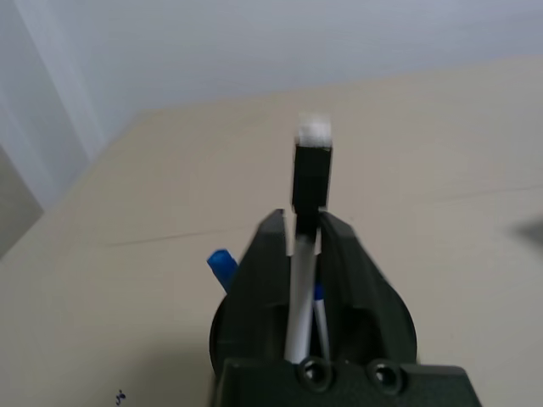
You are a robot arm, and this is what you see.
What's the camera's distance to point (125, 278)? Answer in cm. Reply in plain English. 35.8 centimetres.
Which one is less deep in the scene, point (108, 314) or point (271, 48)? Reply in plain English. Point (108, 314) is closer to the camera.
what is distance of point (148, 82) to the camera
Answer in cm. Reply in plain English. Point (148, 82) sits about 82.6 centimetres away.
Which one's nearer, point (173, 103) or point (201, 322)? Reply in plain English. Point (201, 322), by the look of it.
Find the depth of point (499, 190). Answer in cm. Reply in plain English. Roughly 37.1 centimetres from the viewpoint.
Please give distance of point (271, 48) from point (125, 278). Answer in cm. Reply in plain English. They're about 63.7 centimetres apart.
